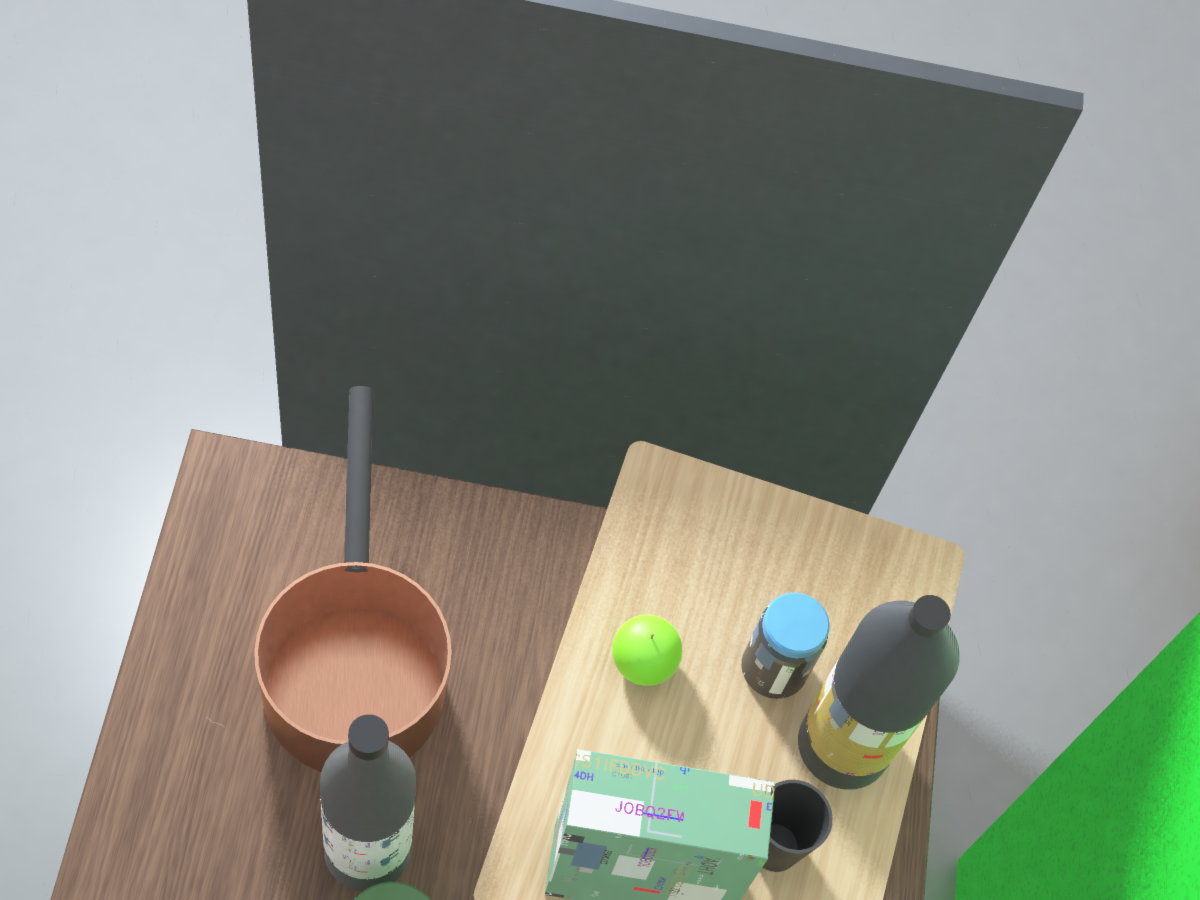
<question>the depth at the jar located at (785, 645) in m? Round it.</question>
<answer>about 1.7 metres</answer>
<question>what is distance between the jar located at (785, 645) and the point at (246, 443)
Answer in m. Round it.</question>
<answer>about 0.6 metres</answer>
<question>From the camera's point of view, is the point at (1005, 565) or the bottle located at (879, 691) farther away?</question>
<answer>the point at (1005, 565)</answer>
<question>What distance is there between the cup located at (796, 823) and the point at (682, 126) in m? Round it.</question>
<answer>about 0.7 metres</answer>
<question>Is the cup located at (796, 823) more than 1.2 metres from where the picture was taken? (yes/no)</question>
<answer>yes</answer>
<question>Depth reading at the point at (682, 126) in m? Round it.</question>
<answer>about 1.8 metres</answer>
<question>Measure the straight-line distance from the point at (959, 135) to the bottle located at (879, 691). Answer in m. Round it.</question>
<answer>about 0.6 metres</answer>
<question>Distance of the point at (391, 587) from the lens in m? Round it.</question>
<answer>about 1.7 metres</answer>
